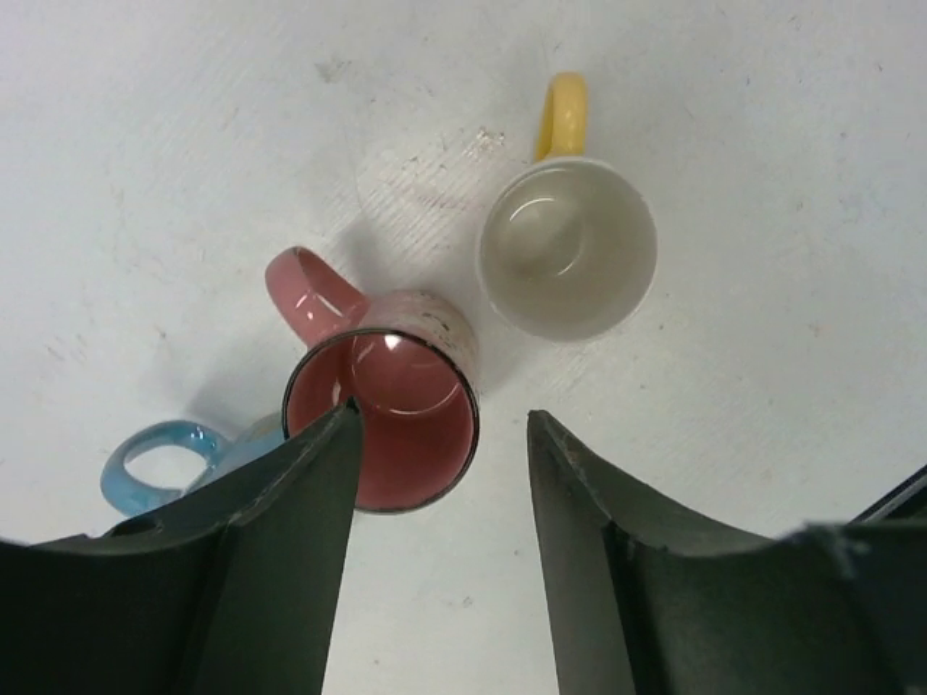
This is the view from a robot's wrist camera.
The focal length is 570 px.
From the jaws, the pink mug near (397,351) is off to the left as seen in the photo.
Decreasing the gripper's distance from the yellow mug near (568,239) requires a lateral move to the right.
For the pink mug near (397,351) to get to the blue mug near (126,493), it must be dragged across the image to the left.
Looking at the image, the yellow mug near (568,239) is positioned relative to the pink mug near (397,351) in this vertical direction: up.
The vertical direction in the picture that takes the yellow mug near (568,239) to the blue mug near (126,493) is down.
